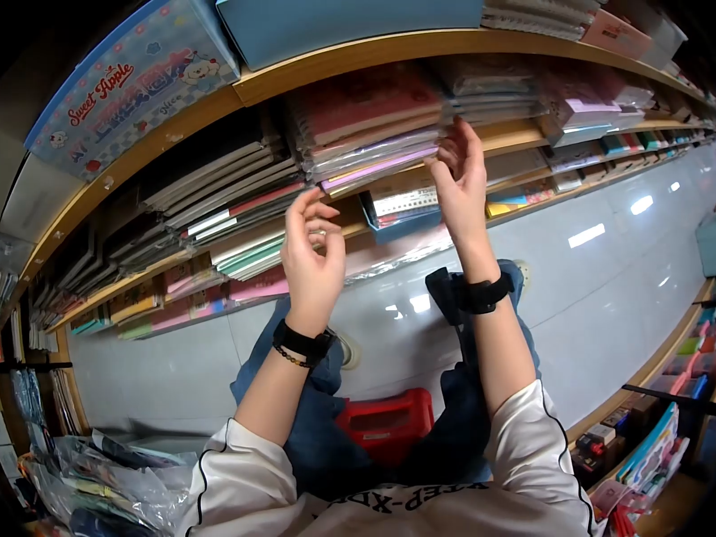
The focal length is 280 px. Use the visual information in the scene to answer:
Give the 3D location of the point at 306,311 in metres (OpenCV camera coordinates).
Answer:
(-0.051, 0.044, 0.272)

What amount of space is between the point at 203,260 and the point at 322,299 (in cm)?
29.6

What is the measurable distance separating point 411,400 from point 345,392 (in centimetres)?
20.3

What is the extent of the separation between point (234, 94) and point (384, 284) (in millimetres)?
704

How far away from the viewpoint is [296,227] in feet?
0.843

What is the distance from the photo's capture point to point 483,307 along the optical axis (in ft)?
0.902

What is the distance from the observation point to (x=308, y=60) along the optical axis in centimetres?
13.3

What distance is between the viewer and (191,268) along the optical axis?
1.464ft

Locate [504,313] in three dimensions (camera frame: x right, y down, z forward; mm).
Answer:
(160, 49, 268)

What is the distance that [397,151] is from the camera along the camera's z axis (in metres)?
0.287

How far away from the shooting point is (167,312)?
0.691m

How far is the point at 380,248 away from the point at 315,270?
0.425 metres

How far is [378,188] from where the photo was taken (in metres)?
0.398

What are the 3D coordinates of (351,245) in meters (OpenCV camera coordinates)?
(-0.014, -0.052, 0.638)

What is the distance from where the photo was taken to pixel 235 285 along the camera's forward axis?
0.672 m

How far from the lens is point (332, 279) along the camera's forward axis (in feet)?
0.881
